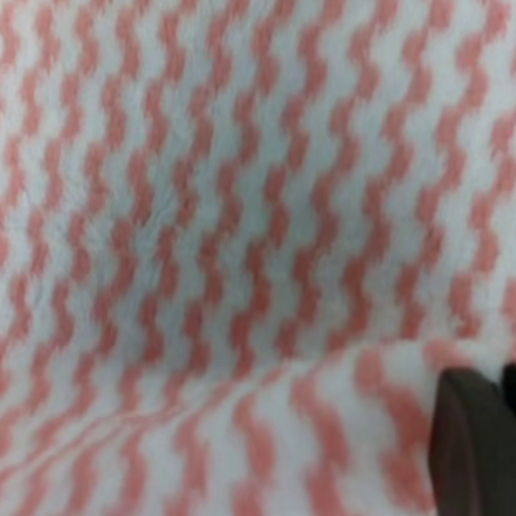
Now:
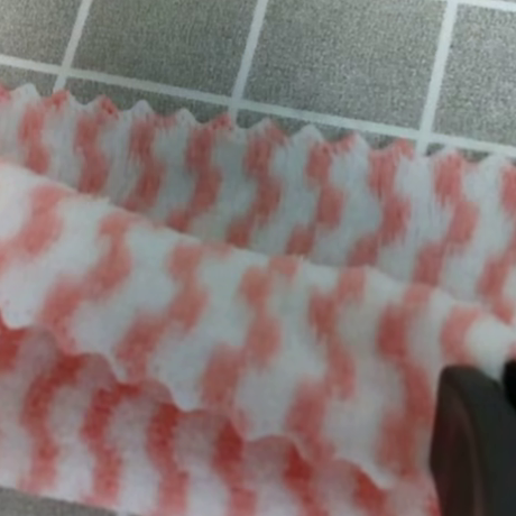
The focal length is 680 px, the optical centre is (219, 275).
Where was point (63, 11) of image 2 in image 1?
out of view
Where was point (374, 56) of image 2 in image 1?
out of view
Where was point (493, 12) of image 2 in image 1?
out of view
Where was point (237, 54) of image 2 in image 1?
out of view
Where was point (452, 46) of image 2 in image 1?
out of view
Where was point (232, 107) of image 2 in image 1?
out of view
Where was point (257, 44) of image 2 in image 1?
out of view
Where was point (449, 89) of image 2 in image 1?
out of view
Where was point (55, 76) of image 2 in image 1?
out of view
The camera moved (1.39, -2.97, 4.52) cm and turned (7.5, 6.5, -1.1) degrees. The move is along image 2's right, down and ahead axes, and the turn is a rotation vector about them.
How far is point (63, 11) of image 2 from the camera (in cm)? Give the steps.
Match in image 1: out of view, so can't triangulate
Depth by eye ≈ 18.1 cm
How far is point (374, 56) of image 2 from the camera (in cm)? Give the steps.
Match in image 1: out of view, so can't triangulate
Depth by eye ≈ 16.7 cm
